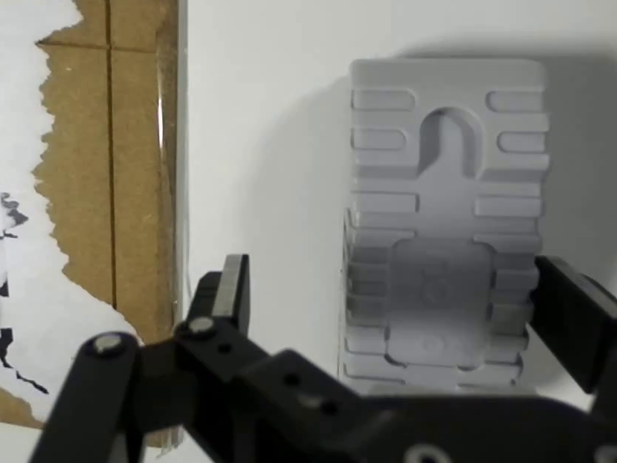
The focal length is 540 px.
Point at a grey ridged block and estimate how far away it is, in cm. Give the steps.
Position in the image: (449, 117)
Opposite edges: (345, 222), (537, 229)
Size in the image = sqrt((537 - 345)^2 + (229 - 222)^2) = 192 px
Actual size ≈ 5.1 cm
Distance from the camera = focal length * actual size / size in the image = 540 * 5.1 / 192 = 14.3 cm
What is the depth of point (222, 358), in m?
0.107
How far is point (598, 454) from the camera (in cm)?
7.8
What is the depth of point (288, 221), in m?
0.213
